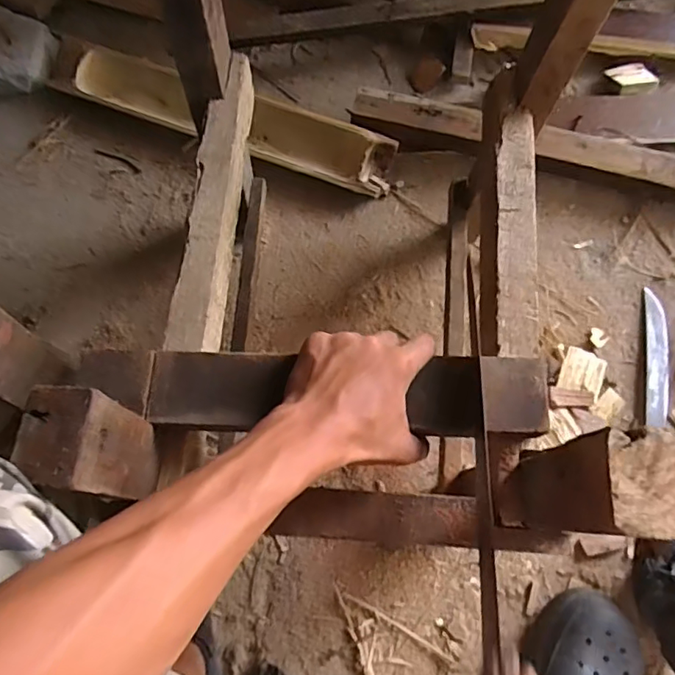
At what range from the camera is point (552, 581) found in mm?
662

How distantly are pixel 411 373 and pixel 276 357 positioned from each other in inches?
4.17

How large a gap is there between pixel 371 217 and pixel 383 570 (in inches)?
19.83

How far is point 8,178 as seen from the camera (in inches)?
34.32

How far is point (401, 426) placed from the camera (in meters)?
0.386

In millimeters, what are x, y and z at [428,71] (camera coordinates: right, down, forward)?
(154, -452, 921)

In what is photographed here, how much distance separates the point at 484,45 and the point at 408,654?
904 mm

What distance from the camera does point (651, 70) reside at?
90.4 cm

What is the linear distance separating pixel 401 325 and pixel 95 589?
602 millimetres

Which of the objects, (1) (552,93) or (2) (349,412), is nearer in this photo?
(2) (349,412)

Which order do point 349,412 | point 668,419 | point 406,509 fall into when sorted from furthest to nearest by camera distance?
point 668,419, point 406,509, point 349,412

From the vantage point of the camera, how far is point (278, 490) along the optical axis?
0.304 meters

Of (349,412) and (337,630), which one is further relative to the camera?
(337,630)

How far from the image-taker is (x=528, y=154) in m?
0.519

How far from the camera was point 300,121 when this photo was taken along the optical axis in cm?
84.2

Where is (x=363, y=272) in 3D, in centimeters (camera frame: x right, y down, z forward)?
(3.9, -9.7, 80.8)

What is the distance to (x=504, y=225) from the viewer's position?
1.620 feet

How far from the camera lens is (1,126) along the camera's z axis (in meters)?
0.911

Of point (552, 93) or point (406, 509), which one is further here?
point (552, 93)

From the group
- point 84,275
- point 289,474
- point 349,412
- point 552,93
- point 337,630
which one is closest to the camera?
point 289,474

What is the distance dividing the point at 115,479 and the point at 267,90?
773mm

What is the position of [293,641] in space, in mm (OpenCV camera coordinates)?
(-53, 361, 645)

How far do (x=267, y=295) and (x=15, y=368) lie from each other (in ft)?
1.185
